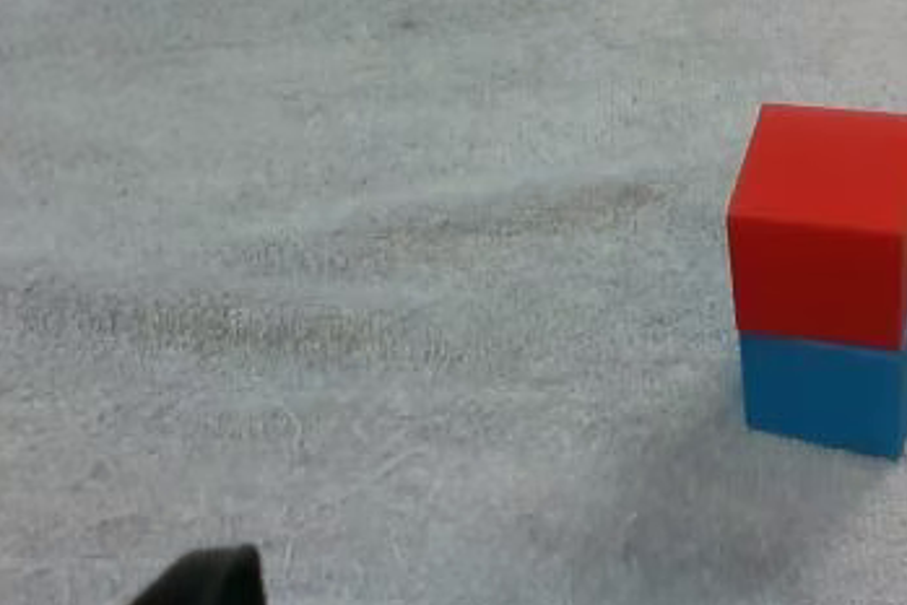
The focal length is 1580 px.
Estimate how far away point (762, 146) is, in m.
0.364
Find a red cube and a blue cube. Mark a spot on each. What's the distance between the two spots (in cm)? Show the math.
Red cube: at (827, 216), depth: about 34.7 cm
Blue cube: at (851, 398), depth: about 38.4 cm
Offset across the image: about 4.4 cm
Depth offset = 38.4 - 34.7 = 3.7 cm
Straight-line distance = sqrt(offset across the image^2 + depth offset^2) = sqrt(4.4^2 + 3.7^2) = 5.7 cm
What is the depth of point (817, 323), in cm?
36.8
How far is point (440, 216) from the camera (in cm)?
47.9
